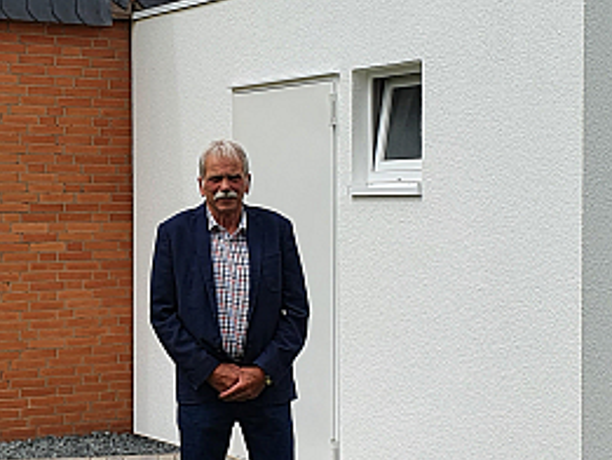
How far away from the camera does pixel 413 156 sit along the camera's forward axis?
23.5 feet

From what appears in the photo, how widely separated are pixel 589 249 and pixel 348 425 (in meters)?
1.97

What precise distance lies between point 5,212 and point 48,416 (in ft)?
4.37

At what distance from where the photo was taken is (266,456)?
198 inches

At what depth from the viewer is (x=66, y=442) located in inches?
355

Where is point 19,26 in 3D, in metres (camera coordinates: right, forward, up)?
(-1.80, 8.95, 1.28)

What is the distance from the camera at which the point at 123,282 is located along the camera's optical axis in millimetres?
9372

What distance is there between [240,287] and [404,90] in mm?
2555

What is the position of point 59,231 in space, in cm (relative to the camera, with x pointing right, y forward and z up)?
(-157, 913, -1)

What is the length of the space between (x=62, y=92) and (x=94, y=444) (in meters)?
2.24

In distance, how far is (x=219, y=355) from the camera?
496cm

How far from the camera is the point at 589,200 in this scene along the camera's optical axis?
596cm

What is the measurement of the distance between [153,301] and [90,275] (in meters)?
4.33

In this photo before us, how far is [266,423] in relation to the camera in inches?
197

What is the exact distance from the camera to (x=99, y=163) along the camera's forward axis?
9297mm

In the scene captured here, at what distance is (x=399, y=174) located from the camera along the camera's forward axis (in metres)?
7.21

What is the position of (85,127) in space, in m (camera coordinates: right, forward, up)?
(-1.43, 9.24, 0.66)
